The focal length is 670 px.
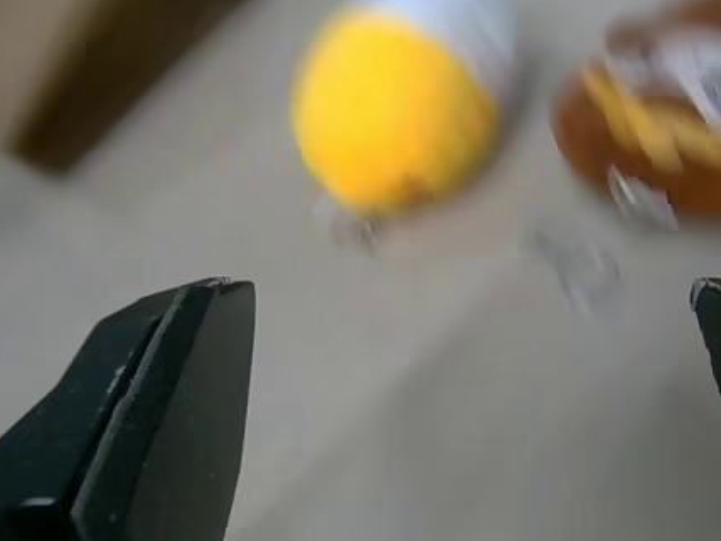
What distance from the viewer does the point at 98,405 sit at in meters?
0.064

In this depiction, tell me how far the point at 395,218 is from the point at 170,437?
164 millimetres

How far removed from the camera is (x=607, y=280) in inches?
7.31

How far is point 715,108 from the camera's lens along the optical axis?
6.25 inches

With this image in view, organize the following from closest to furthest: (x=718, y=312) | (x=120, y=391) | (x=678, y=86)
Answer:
1. (x=120, y=391)
2. (x=718, y=312)
3. (x=678, y=86)

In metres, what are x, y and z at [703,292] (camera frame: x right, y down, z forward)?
(0.053, 0.003, 0.099)

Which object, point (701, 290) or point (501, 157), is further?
point (501, 157)

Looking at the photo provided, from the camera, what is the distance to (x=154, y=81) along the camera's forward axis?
12.06 inches

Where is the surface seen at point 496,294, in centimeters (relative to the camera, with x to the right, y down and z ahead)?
(4.0, 0.7, 19.6)

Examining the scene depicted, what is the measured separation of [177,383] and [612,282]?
14.8 centimetres

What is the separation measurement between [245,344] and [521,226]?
13.0 centimetres

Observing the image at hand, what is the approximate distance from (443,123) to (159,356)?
0.137 m

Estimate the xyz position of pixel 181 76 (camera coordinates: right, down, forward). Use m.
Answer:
(-0.081, -0.088, 0.303)

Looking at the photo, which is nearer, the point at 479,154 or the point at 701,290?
the point at 701,290

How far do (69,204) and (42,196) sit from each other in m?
0.017

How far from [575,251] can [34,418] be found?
0.162 meters

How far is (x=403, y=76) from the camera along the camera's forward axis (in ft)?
0.618

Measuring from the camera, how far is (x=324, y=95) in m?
0.200

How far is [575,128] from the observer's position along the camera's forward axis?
7.08 inches

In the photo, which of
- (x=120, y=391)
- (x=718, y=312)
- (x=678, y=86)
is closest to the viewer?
(x=120, y=391)

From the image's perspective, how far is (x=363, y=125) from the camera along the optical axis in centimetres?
19.2

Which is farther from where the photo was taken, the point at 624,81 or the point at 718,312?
the point at 624,81

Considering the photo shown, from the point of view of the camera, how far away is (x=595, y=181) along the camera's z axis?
17.9 centimetres
